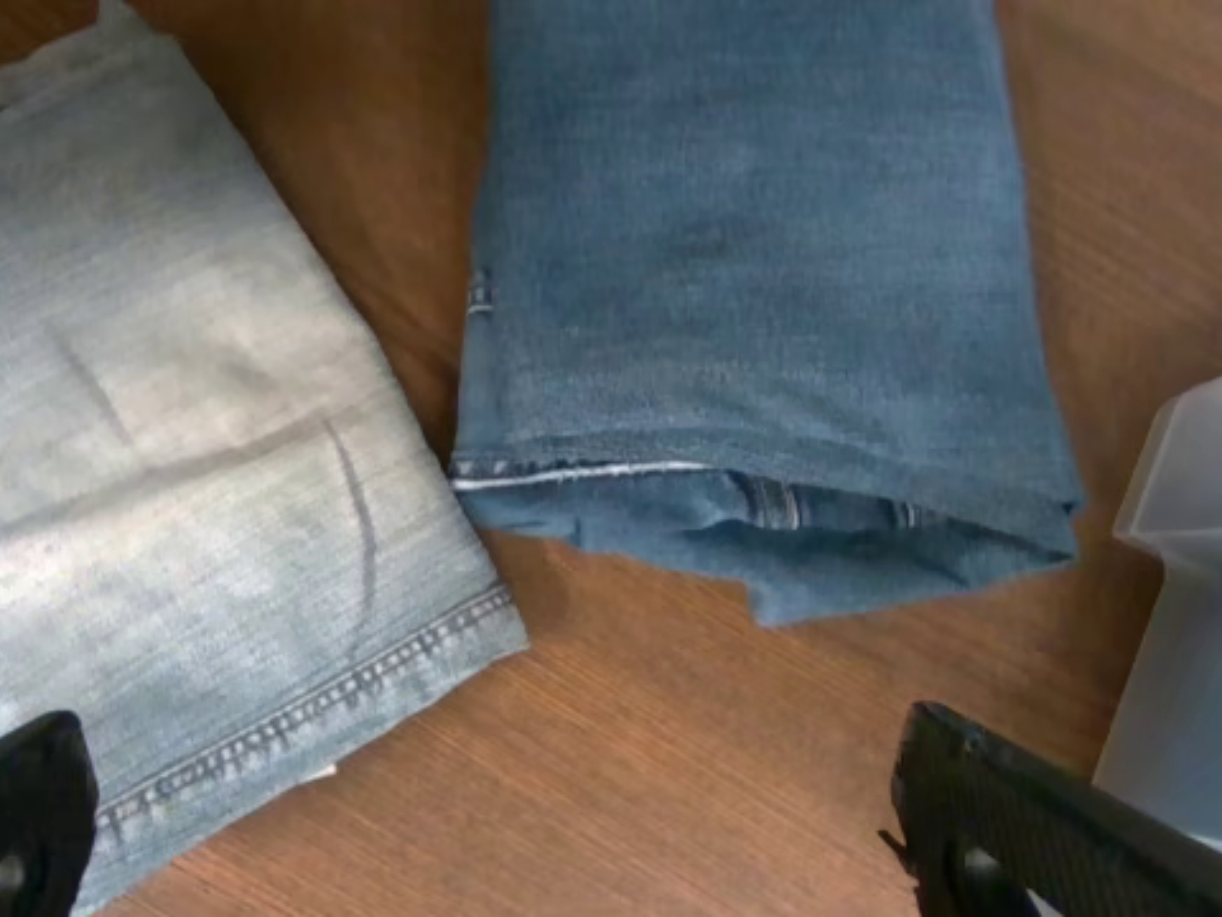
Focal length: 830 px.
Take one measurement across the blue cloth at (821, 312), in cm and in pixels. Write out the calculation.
True size ≈ 18.1 cm
Edges: (469, 312), (1032, 312)
Size in pixels = 1032 - 469 = 563 px
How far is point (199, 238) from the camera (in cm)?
26.7
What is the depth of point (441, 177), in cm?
31.8
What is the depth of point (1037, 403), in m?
0.256
